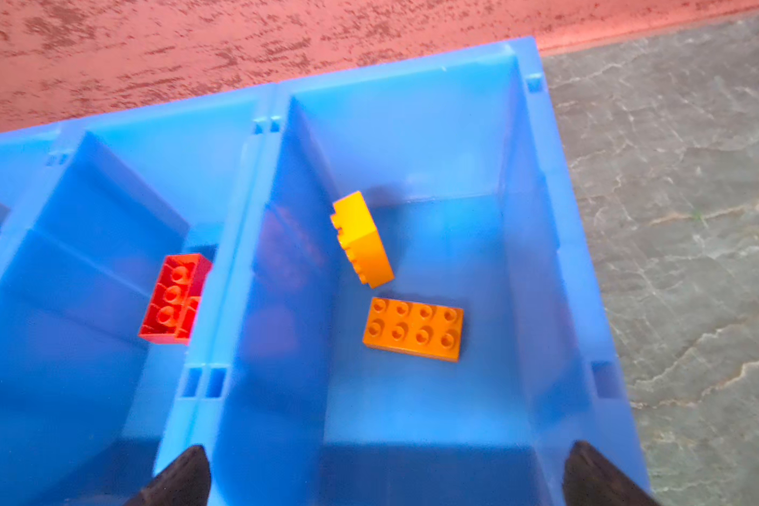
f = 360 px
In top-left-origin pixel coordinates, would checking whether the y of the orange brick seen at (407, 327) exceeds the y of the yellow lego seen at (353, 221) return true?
yes
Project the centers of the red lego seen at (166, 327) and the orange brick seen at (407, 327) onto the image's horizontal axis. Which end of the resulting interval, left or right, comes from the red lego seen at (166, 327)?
left
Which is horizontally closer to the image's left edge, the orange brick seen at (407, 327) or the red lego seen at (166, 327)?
the red lego
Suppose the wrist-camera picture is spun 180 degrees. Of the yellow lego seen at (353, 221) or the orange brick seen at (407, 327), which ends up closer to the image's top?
the orange brick
